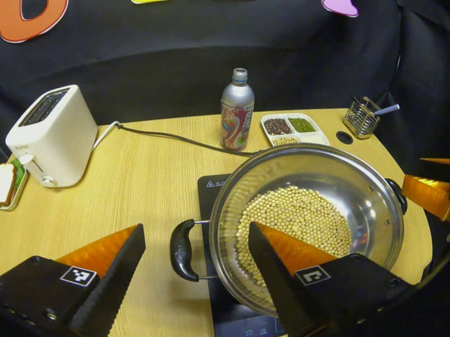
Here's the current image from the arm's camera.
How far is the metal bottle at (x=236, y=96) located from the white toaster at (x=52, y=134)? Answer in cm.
32.7
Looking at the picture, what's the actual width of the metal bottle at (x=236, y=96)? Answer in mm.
57
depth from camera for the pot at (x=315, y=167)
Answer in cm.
26.3
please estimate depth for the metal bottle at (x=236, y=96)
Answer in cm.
33.7
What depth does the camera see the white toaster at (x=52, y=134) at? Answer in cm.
27.1
